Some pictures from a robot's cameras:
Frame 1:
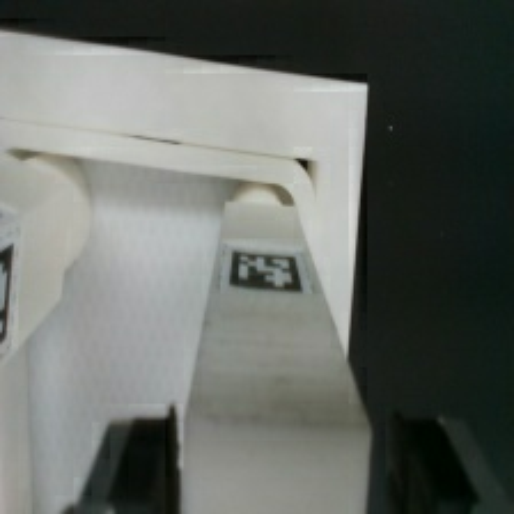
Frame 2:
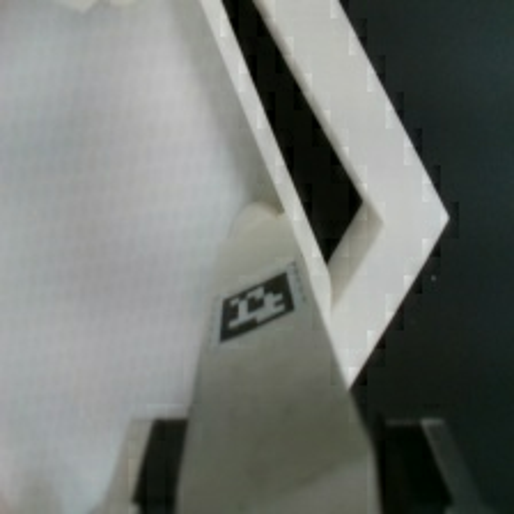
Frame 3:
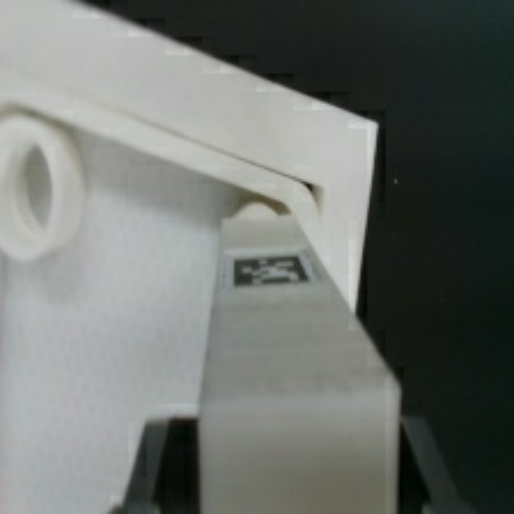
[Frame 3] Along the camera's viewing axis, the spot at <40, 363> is 18.5 cm out.
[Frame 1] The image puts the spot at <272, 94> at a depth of 16.0 cm.
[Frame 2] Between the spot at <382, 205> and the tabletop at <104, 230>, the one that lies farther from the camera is the tabletop at <104, 230>.
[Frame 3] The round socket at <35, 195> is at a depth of 17.8 cm.
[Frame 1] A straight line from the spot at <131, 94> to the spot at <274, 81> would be 6.2 cm long.
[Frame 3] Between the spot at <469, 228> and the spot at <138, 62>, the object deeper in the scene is the spot at <469, 228>.
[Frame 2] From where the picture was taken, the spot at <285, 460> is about 6.1 cm away.
